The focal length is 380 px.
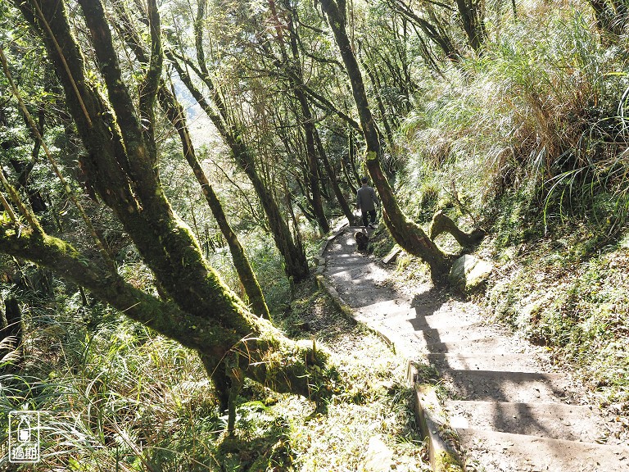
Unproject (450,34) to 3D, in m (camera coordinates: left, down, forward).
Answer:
(-5.18, -7.64, 14.38)

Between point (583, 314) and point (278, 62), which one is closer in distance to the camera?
point (583, 314)

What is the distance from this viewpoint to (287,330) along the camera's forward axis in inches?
301

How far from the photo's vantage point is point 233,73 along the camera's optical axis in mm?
9133

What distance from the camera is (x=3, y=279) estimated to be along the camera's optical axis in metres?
8.38

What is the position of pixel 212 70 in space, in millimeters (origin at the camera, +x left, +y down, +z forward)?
(2577, -4191, 9562)

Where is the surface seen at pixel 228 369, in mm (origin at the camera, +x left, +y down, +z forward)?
(910, 1424, 4023)

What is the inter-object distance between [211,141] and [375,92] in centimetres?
825

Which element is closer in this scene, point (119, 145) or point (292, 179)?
point (119, 145)

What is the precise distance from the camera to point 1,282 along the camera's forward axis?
326 inches

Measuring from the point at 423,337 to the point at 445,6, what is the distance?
10048 mm

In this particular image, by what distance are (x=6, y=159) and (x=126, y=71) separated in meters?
6.21

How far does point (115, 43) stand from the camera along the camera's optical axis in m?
5.79

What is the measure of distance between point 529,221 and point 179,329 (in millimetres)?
5072

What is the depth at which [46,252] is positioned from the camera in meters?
3.17

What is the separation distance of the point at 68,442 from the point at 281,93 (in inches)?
491

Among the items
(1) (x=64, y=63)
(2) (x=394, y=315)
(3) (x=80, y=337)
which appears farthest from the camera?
(2) (x=394, y=315)

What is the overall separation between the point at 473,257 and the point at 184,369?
488cm

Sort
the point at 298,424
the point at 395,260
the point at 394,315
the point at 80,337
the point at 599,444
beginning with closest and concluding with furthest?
the point at 599,444, the point at 298,424, the point at 80,337, the point at 394,315, the point at 395,260

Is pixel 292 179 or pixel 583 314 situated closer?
pixel 583 314

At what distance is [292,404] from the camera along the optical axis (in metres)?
4.75

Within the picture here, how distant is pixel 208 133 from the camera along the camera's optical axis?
830 inches

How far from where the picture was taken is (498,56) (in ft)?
21.0
